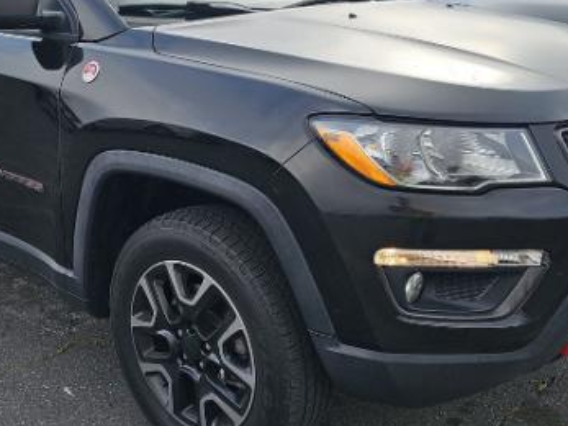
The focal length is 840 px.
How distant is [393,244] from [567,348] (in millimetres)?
588

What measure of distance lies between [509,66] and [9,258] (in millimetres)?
1834

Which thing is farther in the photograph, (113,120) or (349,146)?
(113,120)

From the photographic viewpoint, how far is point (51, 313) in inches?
142

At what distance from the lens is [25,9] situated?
249 centimetres

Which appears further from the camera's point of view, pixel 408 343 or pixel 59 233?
pixel 59 233

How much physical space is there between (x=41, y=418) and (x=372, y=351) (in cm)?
128

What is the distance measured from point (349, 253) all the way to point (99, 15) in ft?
3.75

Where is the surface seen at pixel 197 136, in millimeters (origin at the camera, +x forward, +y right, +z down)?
(2200, -228, -200)

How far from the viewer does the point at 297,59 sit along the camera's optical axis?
7.20ft

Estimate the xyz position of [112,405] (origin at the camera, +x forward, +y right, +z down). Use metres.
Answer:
(2.87, -0.58, 0.65)

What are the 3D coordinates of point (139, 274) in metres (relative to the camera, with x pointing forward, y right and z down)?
(2.47, -0.42, 0.18)

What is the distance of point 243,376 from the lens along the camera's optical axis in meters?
2.33

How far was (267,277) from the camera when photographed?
7.16ft

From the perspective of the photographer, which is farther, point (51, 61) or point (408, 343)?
point (51, 61)

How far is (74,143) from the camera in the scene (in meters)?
2.54

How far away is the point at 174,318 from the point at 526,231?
1.04 m

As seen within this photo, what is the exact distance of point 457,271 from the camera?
1979 mm

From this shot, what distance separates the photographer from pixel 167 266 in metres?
2.39

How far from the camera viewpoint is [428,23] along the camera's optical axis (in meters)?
2.74

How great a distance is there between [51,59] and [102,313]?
0.84 meters
